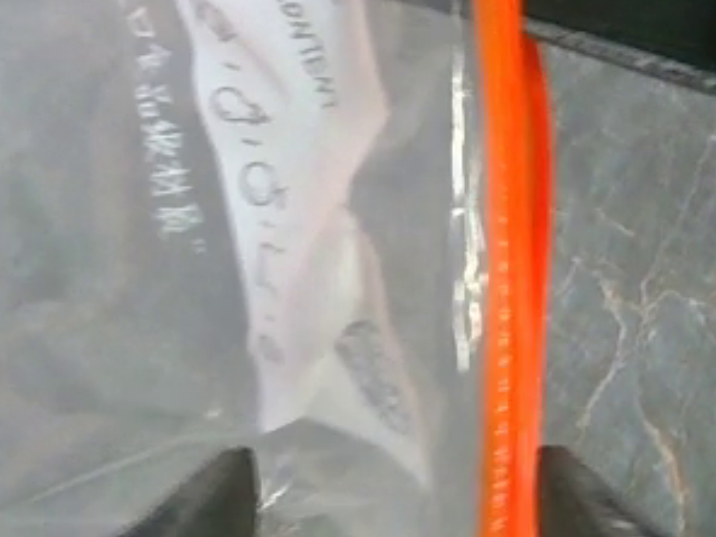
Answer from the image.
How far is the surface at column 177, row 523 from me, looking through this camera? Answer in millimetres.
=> approximately 109 millimetres
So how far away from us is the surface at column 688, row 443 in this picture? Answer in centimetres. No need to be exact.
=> approximately 41 centimetres
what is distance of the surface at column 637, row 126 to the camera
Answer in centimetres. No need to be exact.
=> approximately 48 centimetres
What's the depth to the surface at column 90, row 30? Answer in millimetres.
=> approximately 374 millimetres
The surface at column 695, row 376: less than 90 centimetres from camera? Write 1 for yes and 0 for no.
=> 1
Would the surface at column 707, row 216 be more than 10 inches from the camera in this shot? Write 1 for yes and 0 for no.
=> 1
